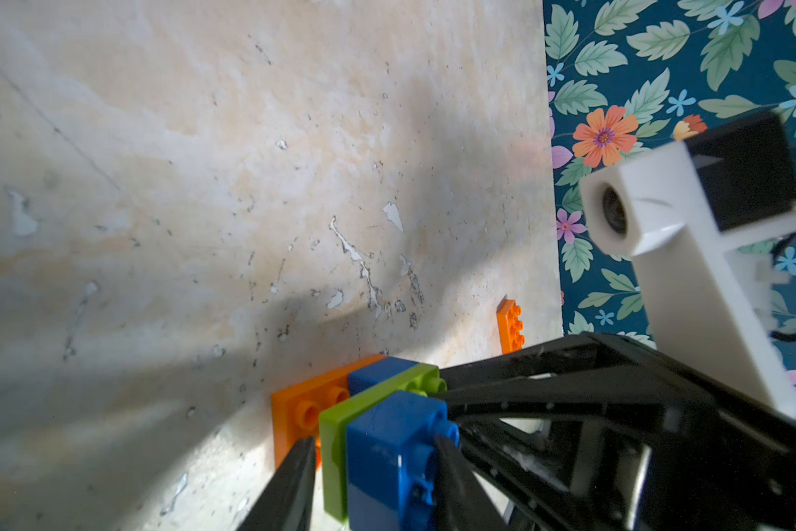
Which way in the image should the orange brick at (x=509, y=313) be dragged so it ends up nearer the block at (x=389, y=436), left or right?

Left.

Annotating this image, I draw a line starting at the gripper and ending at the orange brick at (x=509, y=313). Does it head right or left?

Right.

